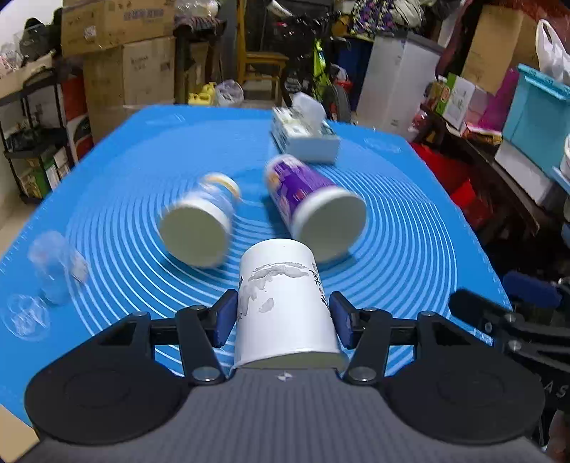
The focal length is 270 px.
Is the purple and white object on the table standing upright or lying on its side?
It is lying on its side.
Between the white paper cup at pixel [283, 302] and the spot at pixel [366, 48], how far is it (m)? A rough figure will do. Return JSON.
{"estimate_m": 2.25}
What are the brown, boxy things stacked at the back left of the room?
Cardboard boxes
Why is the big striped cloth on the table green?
It's actually blue, with thin white stripes.
